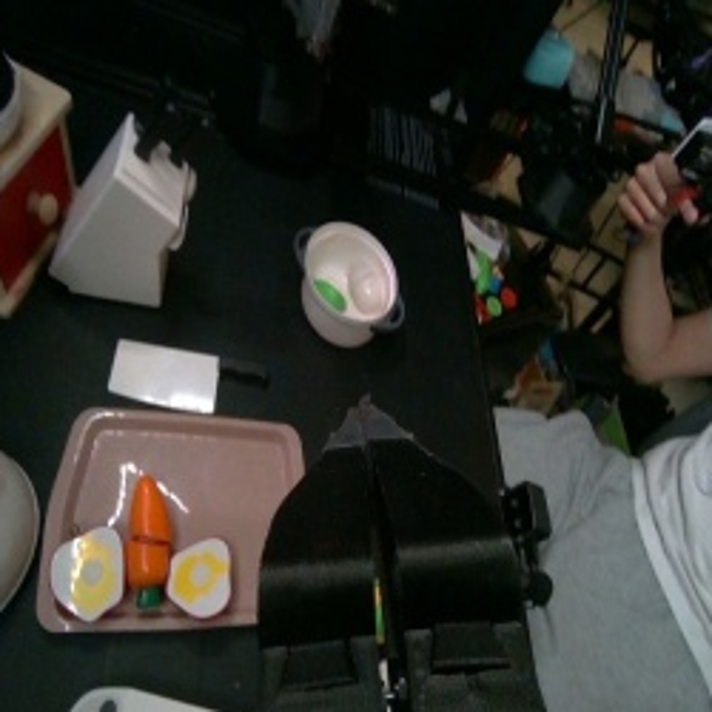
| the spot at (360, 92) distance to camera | 840 mm |
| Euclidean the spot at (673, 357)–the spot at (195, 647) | 810 mm |
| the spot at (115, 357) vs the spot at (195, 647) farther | the spot at (115, 357) |
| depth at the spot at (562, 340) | 856 mm |
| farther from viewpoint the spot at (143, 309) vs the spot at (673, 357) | the spot at (673, 357) |
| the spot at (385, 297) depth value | 563 mm |
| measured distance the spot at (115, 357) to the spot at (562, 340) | 757 mm |
